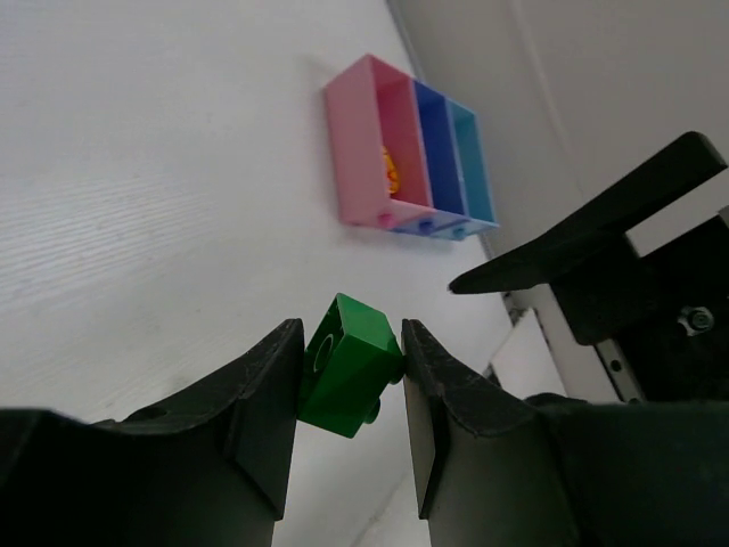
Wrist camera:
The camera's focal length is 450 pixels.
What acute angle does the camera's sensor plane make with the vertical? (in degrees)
42
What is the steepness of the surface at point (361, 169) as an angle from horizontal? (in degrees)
89
